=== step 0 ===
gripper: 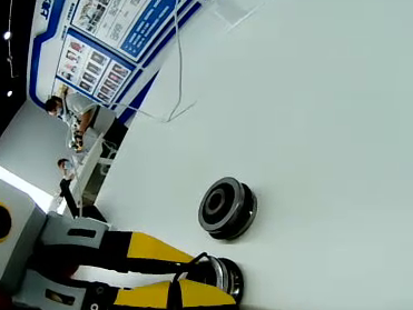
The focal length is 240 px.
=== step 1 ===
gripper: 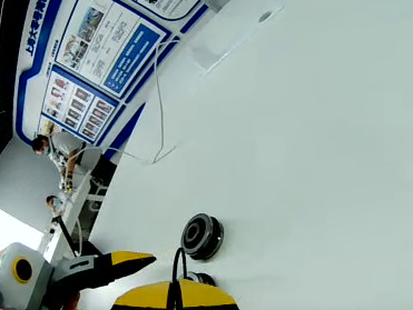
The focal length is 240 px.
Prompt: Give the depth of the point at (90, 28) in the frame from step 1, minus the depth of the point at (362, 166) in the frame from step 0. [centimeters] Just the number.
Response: 193.9

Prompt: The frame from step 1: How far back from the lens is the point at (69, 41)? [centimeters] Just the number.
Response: 217.3

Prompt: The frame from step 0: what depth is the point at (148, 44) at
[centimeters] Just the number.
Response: 243.9

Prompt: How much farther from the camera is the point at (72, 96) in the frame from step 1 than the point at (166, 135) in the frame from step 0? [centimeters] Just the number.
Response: 243.4

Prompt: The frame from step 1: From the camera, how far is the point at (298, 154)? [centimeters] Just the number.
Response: 18.8

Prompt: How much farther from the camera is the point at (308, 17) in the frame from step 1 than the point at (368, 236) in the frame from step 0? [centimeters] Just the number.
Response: 20.2

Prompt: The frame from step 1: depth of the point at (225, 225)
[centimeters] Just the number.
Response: 21.1

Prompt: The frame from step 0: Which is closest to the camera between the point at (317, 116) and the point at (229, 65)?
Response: point at (317, 116)

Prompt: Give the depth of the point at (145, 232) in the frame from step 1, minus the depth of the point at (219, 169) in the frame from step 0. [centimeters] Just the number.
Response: 12.2

